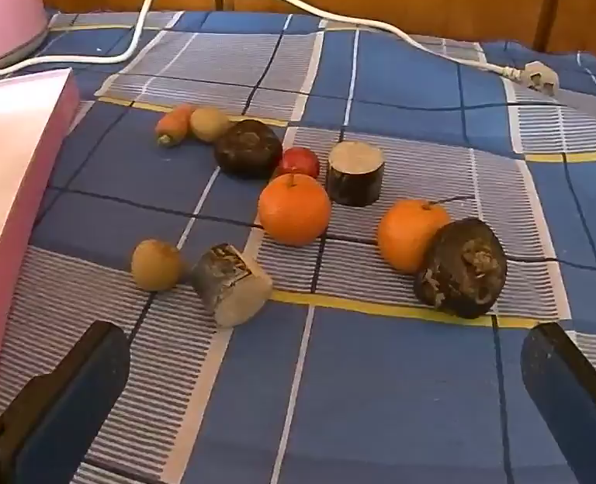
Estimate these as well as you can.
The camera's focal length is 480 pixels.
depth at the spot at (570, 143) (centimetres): 30.9
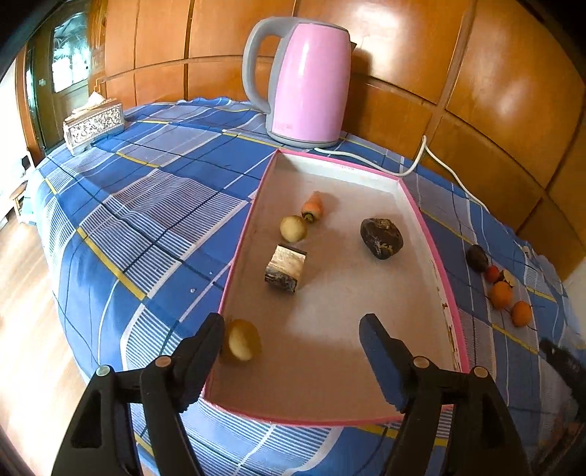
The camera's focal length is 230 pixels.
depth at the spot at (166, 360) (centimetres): 6.8
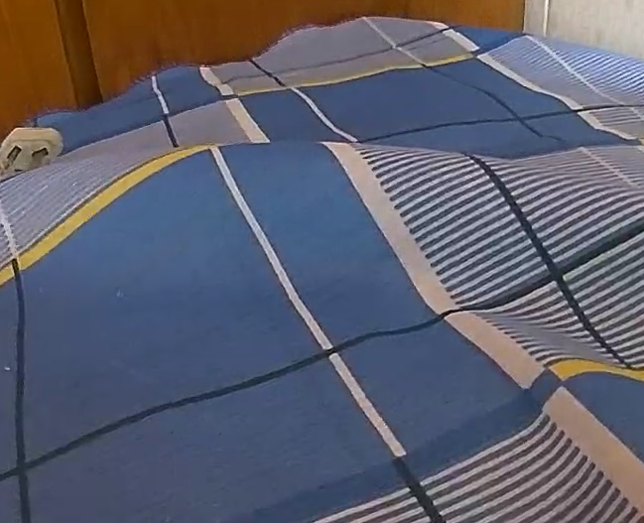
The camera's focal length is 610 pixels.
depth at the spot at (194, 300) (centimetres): 19.8
